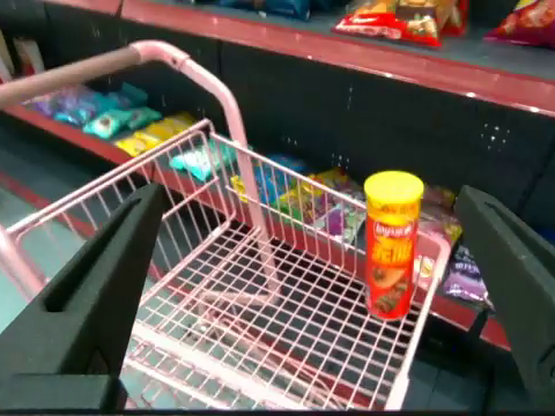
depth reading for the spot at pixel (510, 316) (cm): 9.7
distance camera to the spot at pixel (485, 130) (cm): 78.2
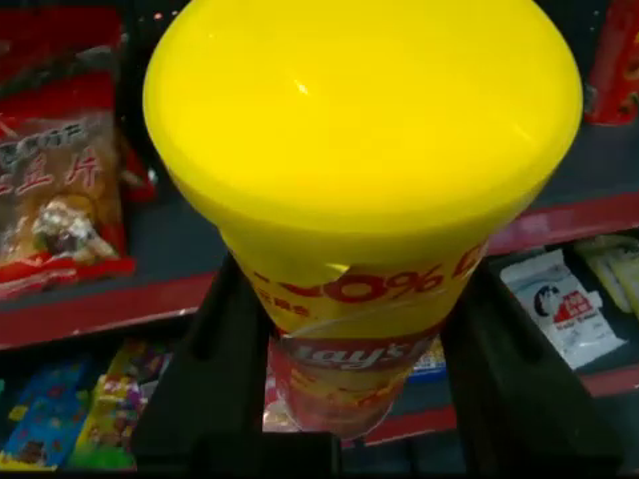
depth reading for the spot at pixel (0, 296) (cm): 45.9
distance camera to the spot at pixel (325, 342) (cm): 8.2
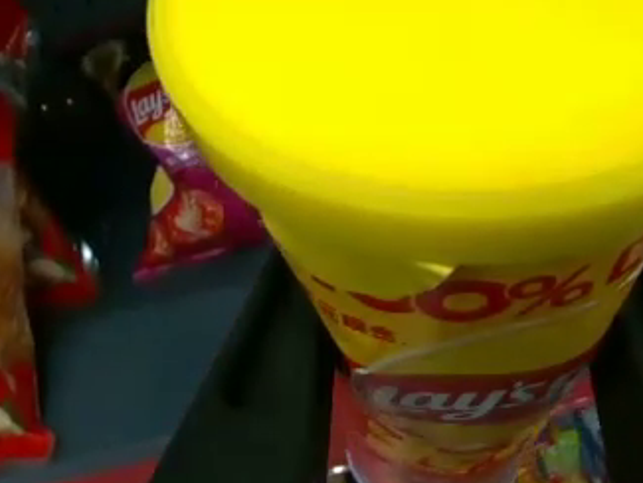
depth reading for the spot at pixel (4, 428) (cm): 40.5
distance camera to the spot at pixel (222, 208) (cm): 49.8
